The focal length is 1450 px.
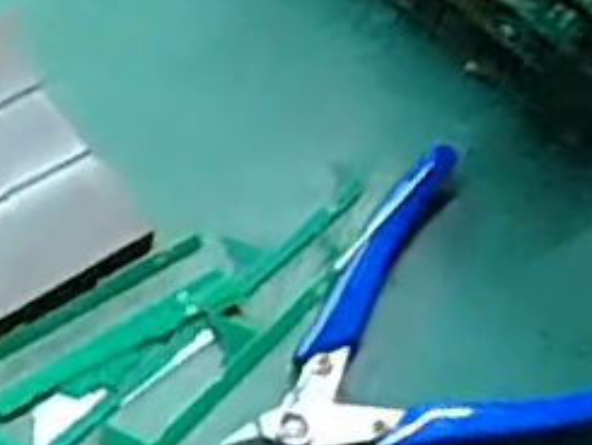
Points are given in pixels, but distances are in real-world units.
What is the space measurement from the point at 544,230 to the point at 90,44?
18.6 cm

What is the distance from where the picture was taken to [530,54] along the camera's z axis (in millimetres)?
481

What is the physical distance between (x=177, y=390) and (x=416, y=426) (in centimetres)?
6.9

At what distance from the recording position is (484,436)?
1.376 feet

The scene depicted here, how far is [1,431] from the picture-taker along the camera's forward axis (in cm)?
40.7

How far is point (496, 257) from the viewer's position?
456 millimetres

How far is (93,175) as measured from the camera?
1.455 ft

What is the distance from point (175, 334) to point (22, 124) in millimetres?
82

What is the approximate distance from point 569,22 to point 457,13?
0.044 m

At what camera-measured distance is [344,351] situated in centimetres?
42.8

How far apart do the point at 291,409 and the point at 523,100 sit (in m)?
0.141

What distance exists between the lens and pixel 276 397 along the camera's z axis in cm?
42.1

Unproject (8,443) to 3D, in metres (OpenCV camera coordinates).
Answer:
(-0.080, 0.061, 0.404)

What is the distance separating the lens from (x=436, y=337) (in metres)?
0.458

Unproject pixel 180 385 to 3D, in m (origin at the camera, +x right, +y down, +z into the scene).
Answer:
(-0.033, 0.047, 0.422)

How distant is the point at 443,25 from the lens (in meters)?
0.499

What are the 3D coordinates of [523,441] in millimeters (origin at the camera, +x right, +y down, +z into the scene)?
(64, 62, 422)
